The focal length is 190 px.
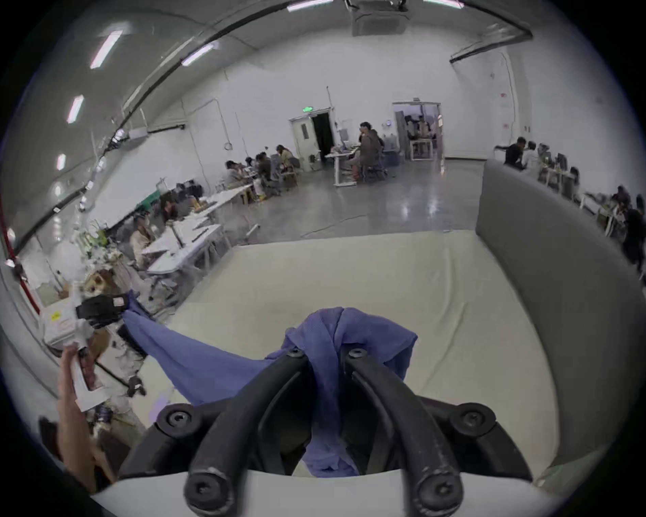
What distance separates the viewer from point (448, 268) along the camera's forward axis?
0.88 metres

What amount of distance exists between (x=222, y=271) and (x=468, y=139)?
316.70 inches

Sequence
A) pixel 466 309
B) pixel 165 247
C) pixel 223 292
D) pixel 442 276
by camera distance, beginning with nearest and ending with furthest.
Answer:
pixel 466 309 < pixel 442 276 < pixel 223 292 < pixel 165 247

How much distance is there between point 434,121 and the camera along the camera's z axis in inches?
188.62

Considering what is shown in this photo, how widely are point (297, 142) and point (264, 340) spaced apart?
700.8 centimetres

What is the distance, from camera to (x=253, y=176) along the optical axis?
14.451ft

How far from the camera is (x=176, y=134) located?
5896 mm

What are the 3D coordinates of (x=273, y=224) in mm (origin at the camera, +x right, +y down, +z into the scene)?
(-852, -582, 3239)

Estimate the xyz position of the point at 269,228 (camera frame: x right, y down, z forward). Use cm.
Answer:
(-91.8, -51.4, 317.4)

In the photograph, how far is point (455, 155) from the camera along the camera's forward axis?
5.19m

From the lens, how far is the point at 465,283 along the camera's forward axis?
77.1cm

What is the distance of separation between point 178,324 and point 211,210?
5.009 feet

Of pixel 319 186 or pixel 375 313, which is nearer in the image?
pixel 375 313

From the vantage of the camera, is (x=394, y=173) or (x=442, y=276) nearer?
(x=442, y=276)

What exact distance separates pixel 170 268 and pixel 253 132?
6.98 metres

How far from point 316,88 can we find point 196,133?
533.5 cm

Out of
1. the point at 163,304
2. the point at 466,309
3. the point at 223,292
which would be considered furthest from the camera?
the point at 163,304

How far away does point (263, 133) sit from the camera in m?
5.89

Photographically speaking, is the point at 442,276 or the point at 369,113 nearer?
the point at 442,276

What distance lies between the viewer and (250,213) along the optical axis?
4174 mm

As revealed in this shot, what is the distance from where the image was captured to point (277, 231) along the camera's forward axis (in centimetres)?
299.9

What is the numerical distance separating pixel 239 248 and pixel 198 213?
1.20 metres

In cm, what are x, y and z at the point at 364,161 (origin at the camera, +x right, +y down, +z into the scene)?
(87.0, -203.6, 367.9)
